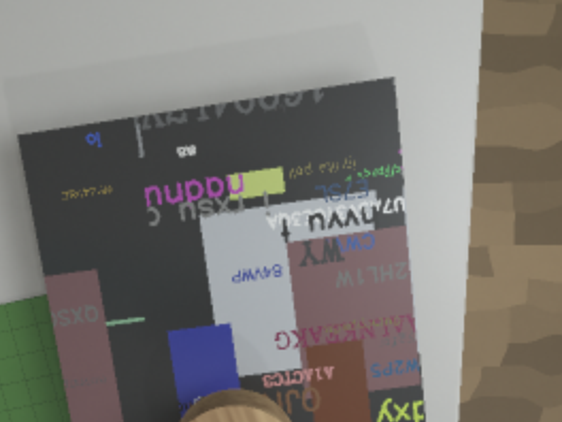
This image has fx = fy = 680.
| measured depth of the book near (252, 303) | 25.9 cm |
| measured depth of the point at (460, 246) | 28.4 cm |
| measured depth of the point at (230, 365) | 25.9 cm |
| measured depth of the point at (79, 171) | 25.4 cm |
